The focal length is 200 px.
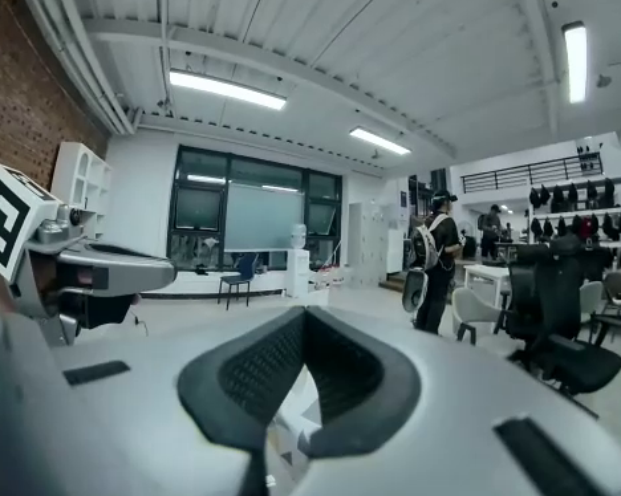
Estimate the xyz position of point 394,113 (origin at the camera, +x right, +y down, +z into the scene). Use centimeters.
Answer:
(117.2, -178.3, 220.1)

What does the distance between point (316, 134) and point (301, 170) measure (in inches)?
42.52

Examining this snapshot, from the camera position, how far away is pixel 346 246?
4.424 metres

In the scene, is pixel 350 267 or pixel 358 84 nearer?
pixel 358 84

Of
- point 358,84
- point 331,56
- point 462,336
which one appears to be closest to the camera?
point 462,336

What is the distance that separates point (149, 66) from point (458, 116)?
394.7 cm

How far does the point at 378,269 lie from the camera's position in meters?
4.411

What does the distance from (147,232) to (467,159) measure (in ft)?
19.154

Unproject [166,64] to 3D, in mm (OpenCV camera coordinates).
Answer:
(-1510, -1810, 1226)

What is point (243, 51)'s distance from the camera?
1.181 meters

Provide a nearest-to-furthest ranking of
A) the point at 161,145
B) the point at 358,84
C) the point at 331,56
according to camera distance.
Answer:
the point at 331,56, the point at 358,84, the point at 161,145

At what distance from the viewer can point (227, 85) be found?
1.375 meters

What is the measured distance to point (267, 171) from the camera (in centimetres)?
374.2

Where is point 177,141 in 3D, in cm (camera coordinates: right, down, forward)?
(-224.8, -169.7, 262.7)

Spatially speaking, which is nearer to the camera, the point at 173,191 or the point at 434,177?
the point at 173,191

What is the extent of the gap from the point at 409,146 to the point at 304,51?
2773 mm

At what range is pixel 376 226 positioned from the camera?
167.46 inches

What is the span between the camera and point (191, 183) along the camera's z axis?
3023 mm

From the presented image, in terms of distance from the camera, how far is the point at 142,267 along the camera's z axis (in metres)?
0.137

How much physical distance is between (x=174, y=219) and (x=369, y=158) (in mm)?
4141

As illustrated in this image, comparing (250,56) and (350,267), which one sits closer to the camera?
(250,56)

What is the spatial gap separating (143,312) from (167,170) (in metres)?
2.166

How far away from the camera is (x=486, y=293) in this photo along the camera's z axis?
2669 millimetres
